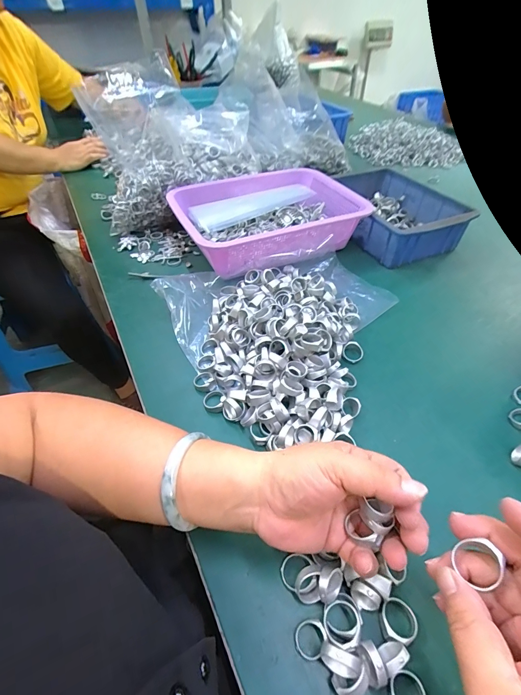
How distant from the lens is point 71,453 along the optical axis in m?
0.24

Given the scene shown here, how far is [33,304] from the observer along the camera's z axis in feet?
3.22

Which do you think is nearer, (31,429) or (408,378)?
(31,429)

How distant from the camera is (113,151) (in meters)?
0.88

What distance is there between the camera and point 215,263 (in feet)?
1.61

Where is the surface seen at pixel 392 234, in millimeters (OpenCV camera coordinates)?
(207, -177, 507)

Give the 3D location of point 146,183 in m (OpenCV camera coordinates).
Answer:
(-0.199, -0.286, 0.564)

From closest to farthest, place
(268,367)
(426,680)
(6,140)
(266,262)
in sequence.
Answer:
(426,680), (268,367), (266,262), (6,140)

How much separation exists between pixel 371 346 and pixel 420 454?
0.15 m

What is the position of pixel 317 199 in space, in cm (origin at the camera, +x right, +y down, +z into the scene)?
(10.6, -27.4, 59.8)

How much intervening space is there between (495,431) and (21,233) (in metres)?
1.15

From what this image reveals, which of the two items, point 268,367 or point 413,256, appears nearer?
point 268,367

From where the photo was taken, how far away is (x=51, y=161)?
792 mm

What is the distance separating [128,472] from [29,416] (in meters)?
0.09

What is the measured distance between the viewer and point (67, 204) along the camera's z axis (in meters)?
1.06

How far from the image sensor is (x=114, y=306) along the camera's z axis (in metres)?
0.47

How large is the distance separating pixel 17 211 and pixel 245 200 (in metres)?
0.69

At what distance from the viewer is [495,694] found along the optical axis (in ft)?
0.45

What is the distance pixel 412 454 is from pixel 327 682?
0.630 feet

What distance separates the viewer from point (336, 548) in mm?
224

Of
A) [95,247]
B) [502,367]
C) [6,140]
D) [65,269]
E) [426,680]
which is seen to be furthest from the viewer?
[65,269]

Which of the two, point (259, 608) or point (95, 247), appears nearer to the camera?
point (259, 608)

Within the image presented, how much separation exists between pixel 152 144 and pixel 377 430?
31.78 inches
